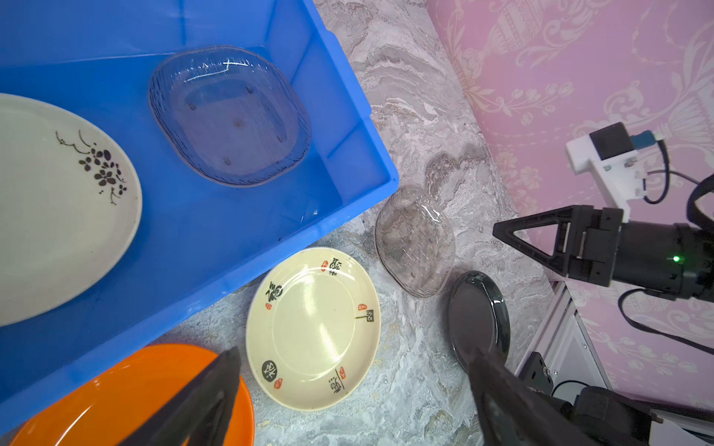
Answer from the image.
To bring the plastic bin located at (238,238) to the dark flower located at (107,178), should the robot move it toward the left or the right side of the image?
Left.

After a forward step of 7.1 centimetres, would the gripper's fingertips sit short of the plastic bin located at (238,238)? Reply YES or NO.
YES.

